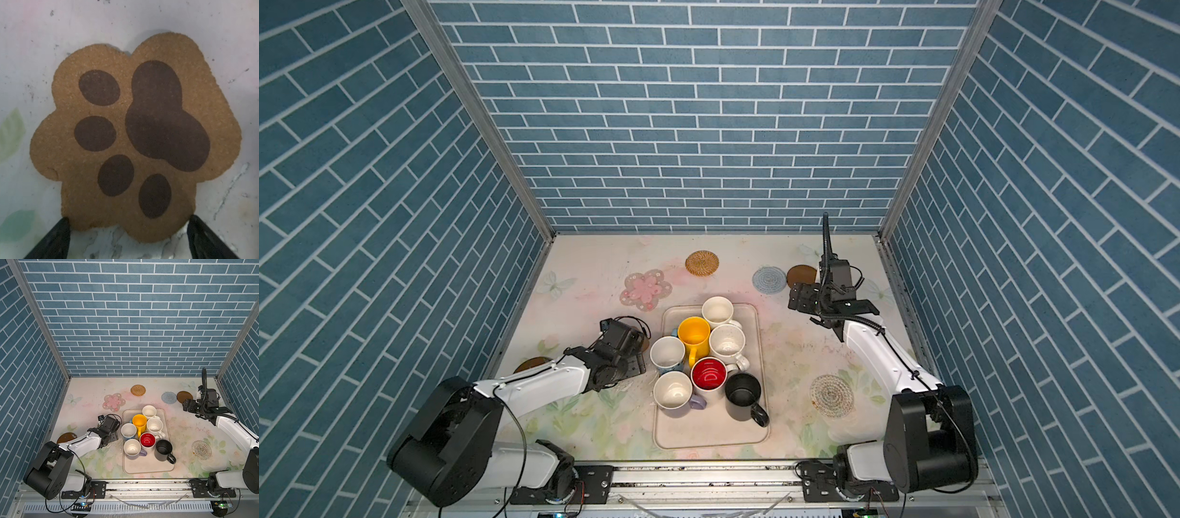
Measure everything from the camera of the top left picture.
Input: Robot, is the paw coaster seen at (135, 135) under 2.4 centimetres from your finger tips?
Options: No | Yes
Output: No
